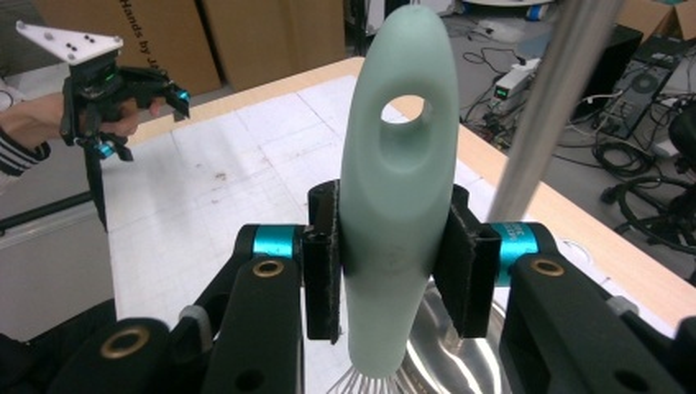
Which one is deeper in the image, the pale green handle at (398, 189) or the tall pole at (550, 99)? tall pole
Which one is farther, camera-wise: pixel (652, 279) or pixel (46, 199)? pixel (46, 199)
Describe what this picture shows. A black gripper with blue-teal parts holds a whisk by its pale green handle over a metal bowl on a white-topped table, with a person's hand on another device at the left and cables and equipment on the floor behind.
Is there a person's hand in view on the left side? Yes, there is.
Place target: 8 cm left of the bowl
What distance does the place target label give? 8 cm
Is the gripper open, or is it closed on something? Closed on an object.
